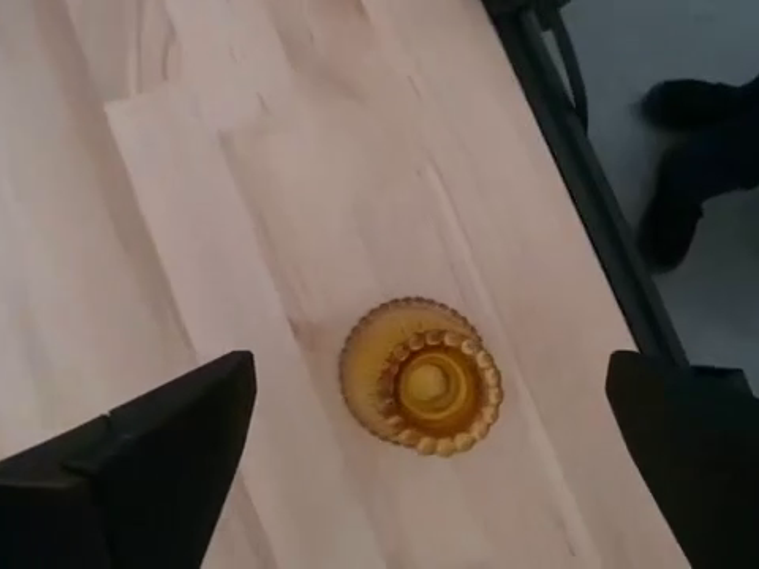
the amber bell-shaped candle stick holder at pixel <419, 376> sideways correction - left 0.1 centimetres
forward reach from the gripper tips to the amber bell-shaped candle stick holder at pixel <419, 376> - 4.5 centimetres
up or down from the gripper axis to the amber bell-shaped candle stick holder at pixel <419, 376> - down
